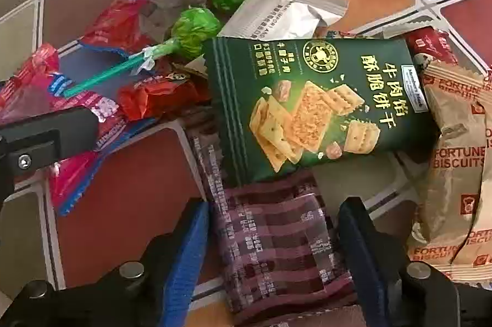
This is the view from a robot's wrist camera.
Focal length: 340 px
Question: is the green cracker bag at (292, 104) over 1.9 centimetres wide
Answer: yes

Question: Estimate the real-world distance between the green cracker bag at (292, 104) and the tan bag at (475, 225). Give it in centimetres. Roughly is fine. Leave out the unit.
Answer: 8

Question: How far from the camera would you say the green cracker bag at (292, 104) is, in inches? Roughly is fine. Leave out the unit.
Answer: 4

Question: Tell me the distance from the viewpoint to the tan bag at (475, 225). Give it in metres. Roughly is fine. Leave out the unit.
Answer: 0.09

